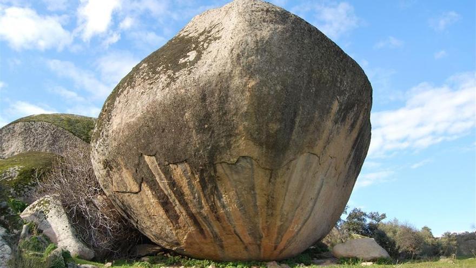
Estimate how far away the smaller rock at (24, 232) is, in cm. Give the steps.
Edges: (26, 223), (23, 238)
Actual span: about 21.6 cm
Apparent span = sqrt((26 - 23)^2 + (238 - 223)^2) = 15 px
Focal length: about 470 px
Distance from the camera = focal length * actual span / apparent span = 470 * 21.6 / 15 = 676.8 cm
